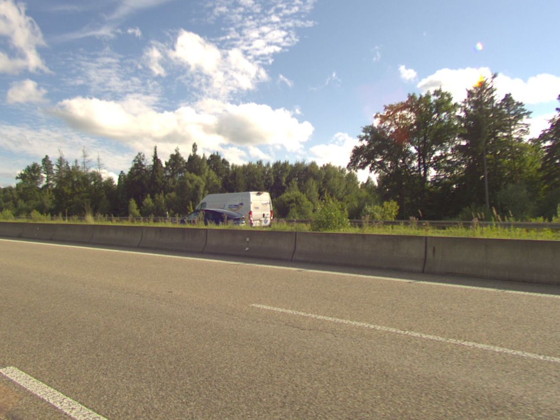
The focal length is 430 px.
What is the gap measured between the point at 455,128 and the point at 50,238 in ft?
197

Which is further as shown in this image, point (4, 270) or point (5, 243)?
point (5, 243)

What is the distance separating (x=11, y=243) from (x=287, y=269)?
15.4 meters

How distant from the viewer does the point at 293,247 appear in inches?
480

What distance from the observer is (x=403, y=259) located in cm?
1033

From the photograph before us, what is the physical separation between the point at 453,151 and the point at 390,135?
9.99 metres

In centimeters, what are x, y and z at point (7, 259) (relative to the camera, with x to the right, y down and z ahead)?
(-830, 148, 1244)

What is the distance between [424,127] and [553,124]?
1728 centimetres

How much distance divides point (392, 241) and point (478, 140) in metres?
58.9

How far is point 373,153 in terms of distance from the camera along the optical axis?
77.0 meters

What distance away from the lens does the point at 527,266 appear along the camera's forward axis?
9.02 metres

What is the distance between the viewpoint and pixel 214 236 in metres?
13.9

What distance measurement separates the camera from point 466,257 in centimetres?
963

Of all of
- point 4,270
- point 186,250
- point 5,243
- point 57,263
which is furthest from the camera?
point 5,243

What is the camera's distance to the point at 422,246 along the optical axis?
33.4ft

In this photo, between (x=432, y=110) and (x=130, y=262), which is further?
(x=432, y=110)

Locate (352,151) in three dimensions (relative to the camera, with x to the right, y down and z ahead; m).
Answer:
(11.94, -9.55, 73.99)

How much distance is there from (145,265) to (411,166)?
66896 mm

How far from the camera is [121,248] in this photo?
52.8ft

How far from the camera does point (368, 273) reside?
9.97 metres

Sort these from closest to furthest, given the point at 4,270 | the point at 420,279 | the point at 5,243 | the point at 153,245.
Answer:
the point at 420,279 → the point at 4,270 → the point at 153,245 → the point at 5,243

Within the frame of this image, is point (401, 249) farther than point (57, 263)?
No

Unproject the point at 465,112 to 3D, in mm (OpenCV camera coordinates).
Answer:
(27001, -13921, 66513)
